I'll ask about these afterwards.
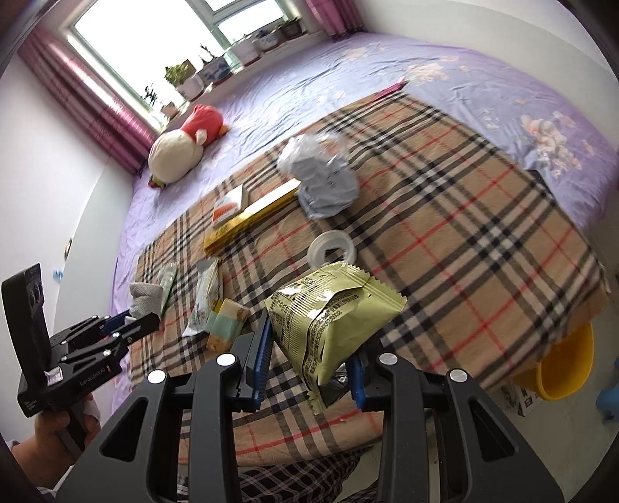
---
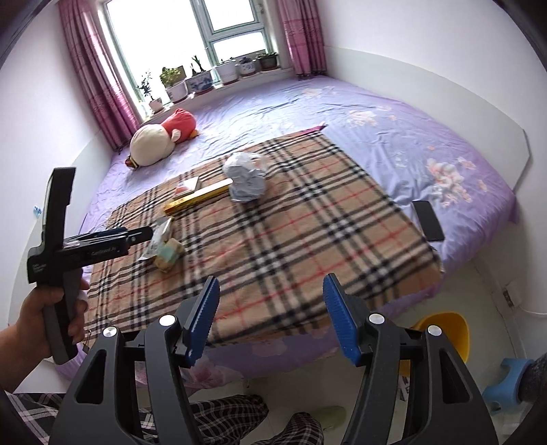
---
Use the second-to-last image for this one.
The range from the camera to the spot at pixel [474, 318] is 5.4 inches.
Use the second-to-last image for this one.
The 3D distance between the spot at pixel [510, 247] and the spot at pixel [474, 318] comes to 2.7 inches.
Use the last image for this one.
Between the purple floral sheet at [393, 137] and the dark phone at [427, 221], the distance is 19.8 inches.
